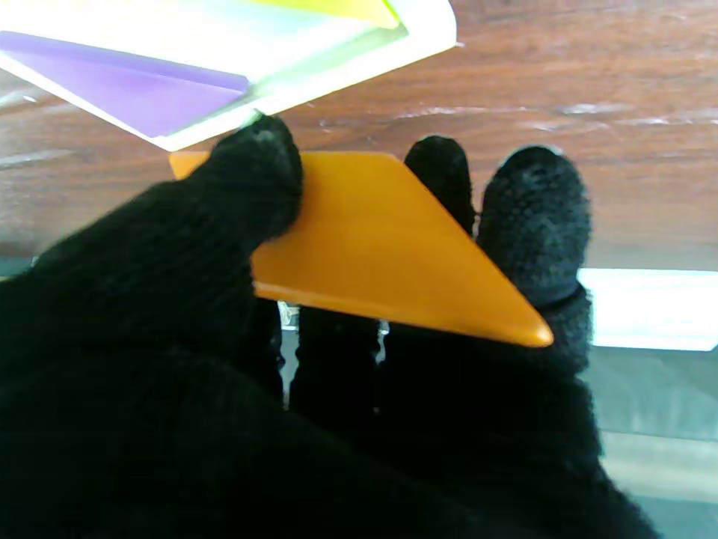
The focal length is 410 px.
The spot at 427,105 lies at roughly 0.19 metres from the camera.
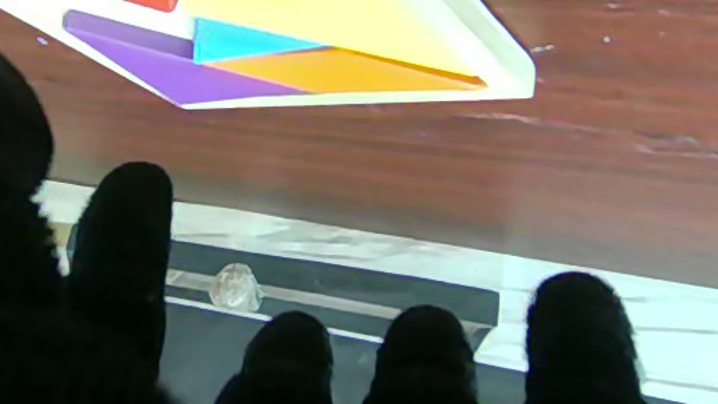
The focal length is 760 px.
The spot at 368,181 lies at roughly 0.41 metres from the camera.
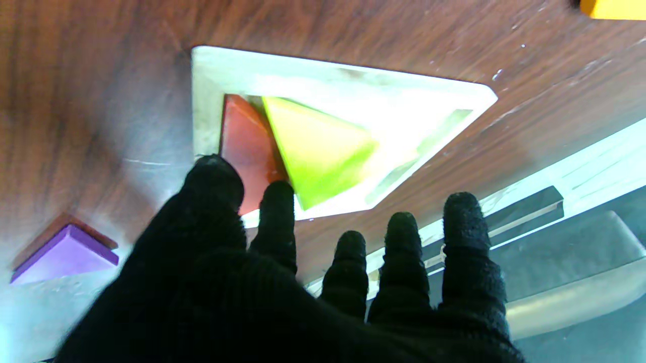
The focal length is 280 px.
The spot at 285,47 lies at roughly 0.11 metres from the camera.
